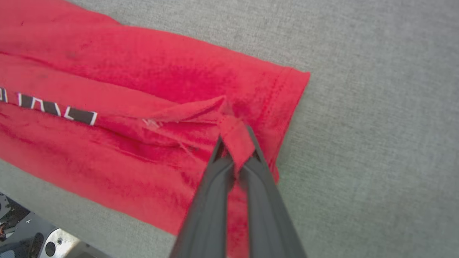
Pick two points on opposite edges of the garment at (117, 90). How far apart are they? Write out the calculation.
Physical size ≈ 13.8 cm
Endpoints: (84, 196), (138, 28)
Apparent size = √((138 - 84)² + (196 - 28)²) = 176 px
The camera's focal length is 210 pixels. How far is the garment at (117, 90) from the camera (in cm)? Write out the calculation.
Depth = focal length · physical size / apparent size = 210 · 13.8 / 176 = 16.5 cm
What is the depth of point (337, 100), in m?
0.14
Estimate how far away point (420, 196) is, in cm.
13.0
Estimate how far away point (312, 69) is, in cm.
14.3
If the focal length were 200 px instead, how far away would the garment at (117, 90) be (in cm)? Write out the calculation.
Depth = focal length · physical size / apparent size = 200 · 13.8 / 176 = 15.7 cm
